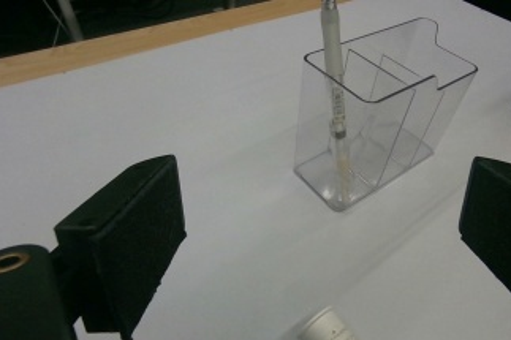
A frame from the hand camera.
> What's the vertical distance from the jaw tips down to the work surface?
Approximately 13.3 centimeters
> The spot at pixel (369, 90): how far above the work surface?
Approximately 7.8 centimeters
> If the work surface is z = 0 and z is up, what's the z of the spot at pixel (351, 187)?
Approximately 2.3 centimeters
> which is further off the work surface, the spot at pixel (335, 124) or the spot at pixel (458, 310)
The spot at pixel (335, 124)
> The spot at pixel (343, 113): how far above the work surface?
Approximately 8.5 centimeters
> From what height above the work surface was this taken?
Approximately 21.1 centimeters
